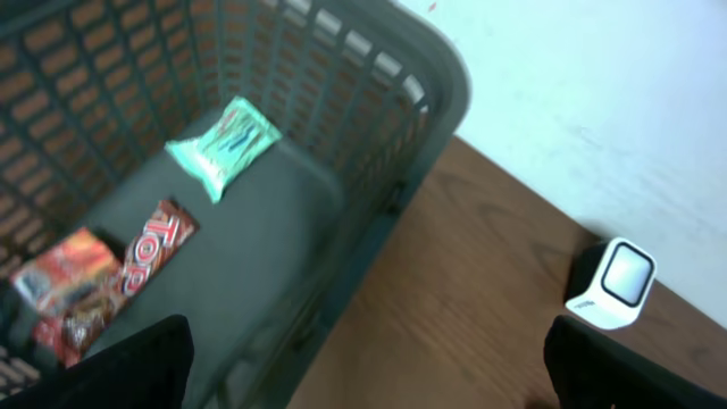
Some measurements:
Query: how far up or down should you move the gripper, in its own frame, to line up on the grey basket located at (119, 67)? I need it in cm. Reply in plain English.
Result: The up/down move of the end effector in its own frame that lines it up with the grey basket located at (119, 67) is 4.1 centimetres up.
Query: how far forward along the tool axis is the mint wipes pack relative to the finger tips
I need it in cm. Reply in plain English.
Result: Ignoring sideways offset, the mint wipes pack is ahead of the fingertips along the gripper's axis by 34.7 centimetres.
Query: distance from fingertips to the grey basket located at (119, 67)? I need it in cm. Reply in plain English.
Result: The grey basket is located 33.0 centimetres from the end effector's fingertips.
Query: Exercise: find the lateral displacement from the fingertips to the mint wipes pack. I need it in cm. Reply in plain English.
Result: With respect to the gripper tips, the lateral displacement of the mint wipes pack is 17.5 centimetres to the left.
